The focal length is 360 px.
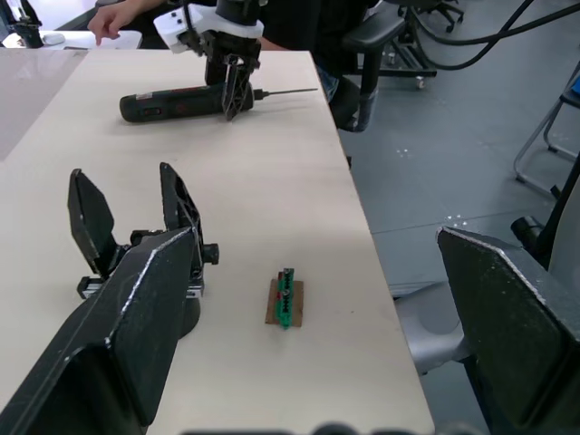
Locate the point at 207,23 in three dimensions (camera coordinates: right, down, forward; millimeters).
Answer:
(-87, -205, 376)

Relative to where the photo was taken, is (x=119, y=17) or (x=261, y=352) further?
(x=119, y=17)

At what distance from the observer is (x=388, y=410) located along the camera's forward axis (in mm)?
217

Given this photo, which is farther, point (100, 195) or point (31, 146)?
point (31, 146)

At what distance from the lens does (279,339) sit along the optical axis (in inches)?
9.83

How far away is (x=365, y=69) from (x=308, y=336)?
34.45 inches

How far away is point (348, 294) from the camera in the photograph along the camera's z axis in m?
0.276

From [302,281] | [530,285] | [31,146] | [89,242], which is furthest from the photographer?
[31,146]

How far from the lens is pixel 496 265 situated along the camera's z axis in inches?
2.86

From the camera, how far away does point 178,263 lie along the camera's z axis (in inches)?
3.40

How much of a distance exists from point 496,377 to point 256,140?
1.248ft

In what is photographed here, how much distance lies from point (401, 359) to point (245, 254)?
14.5cm

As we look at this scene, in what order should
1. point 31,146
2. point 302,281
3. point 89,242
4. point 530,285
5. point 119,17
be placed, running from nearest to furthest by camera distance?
point 530,285 → point 89,242 → point 302,281 → point 31,146 → point 119,17

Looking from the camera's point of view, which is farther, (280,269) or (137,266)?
(280,269)

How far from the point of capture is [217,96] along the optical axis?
44.6 cm

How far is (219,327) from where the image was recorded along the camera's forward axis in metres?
0.255

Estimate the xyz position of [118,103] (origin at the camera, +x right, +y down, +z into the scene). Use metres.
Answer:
(-0.229, -0.150, 0.474)

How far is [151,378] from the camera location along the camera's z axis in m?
0.069

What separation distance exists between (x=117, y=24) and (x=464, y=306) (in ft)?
3.214

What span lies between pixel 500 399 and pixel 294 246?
0.786 feet

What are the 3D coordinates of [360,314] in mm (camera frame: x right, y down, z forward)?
(52, 73, 265)

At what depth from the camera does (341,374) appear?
0.233 metres
